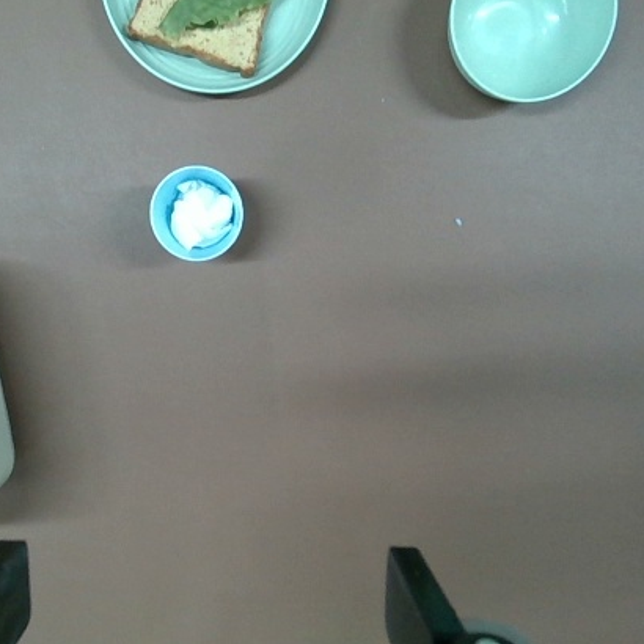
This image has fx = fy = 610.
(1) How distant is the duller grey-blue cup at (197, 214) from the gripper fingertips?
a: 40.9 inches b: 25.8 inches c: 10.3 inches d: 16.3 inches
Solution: d
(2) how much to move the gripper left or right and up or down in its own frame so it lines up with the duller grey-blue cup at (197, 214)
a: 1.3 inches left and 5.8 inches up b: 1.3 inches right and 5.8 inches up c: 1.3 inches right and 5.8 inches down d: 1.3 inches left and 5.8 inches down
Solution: a
